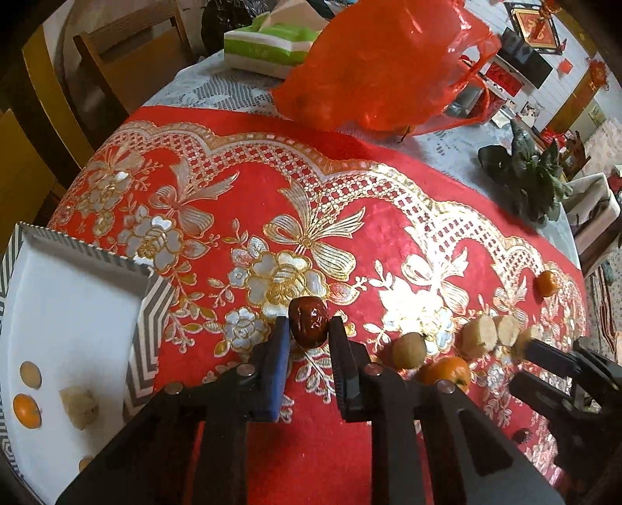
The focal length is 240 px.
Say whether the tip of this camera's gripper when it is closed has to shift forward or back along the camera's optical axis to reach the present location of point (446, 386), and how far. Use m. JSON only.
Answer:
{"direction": "back", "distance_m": 0.067}

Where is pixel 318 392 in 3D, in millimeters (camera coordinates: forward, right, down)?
(132, 6, 81)

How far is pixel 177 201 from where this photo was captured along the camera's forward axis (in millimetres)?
168

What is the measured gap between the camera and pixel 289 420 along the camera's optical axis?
0.123 m

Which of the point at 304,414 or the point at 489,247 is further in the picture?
the point at 489,247

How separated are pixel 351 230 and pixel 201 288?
4.53 inches

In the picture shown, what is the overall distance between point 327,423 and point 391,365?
5.7 cm

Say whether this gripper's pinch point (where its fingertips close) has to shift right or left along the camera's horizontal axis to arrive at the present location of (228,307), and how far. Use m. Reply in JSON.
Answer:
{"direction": "left", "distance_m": 0.052}

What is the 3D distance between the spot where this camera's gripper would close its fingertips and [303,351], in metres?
0.024

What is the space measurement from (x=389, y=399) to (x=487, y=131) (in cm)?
52.2

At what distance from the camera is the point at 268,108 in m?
0.237

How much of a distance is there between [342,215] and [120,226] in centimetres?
18.7

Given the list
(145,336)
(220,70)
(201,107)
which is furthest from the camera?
(220,70)

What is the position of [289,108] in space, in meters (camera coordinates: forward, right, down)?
(0.203, -0.019, -0.153)

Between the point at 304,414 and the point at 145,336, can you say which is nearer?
the point at 145,336

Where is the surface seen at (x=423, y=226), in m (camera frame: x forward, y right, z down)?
(0.191, 0.100, -0.031)

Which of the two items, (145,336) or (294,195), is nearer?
(145,336)

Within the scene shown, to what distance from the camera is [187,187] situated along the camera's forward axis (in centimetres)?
17.4

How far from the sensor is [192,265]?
0.151 meters

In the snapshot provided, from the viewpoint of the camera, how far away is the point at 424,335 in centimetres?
15.5

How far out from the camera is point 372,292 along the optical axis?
6.37 inches

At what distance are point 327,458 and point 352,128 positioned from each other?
29.7 cm

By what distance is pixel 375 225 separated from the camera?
183mm

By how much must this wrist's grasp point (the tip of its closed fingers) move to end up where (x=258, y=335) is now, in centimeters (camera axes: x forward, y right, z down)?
(1.1, -3.1, 1.1)

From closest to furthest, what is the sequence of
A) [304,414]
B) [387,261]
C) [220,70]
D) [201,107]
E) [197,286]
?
1. [304,414]
2. [197,286]
3. [387,261]
4. [201,107]
5. [220,70]

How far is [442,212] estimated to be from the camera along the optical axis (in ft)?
0.662

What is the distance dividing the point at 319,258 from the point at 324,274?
0.012 meters
